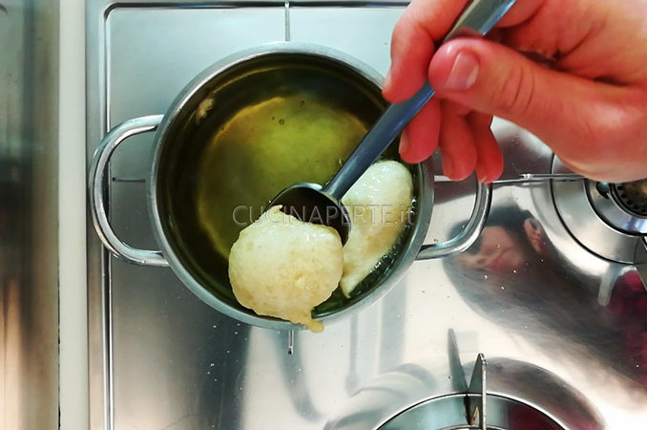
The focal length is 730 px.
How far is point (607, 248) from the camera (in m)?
0.464
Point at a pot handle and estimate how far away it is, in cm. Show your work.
Pixel: (101, 191)
Opposite edges: (116, 126), (122, 258)
Apparent size = √((122 - 116)² + (258 - 126)²) = 132 px
Physical size ≈ 7.2 cm
Depth = focal length × physical size / apparent size = 730 × 7.2 / 132 = 39.8 cm
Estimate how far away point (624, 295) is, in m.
0.468
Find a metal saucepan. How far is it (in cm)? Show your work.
Pixel: (256, 162)
Opposite edges: (90, 185), (485, 185)
Apparent size = 485 - 90 = 395 px
Physical size ≈ 23.7 cm
Depth = focal length × physical size / apparent size = 730 × 23.7 / 395 = 43.8 cm
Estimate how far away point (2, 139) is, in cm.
39.9
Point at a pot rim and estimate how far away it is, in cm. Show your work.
Pixel: (167, 246)
Opposite edges: (193, 79), (376, 300)
Apparent size = √((376 - 193)² + (300 - 79)²) = 287 px
Physical size ≈ 15.7 cm
Depth = focal length × physical size / apparent size = 730 × 15.7 / 287 = 39.9 cm
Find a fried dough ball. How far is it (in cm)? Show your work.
Pixel: (375, 218)
Opposite edges: (347, 295), (395, 161)
Apparent size = √((395 - 347)² + (295 - 161)²) = 142 px
Physical size ≈ 8.4 cm
Depth = focal length × physical size / apparent size = 730 × 8.4 / 142 = 43.2 cm
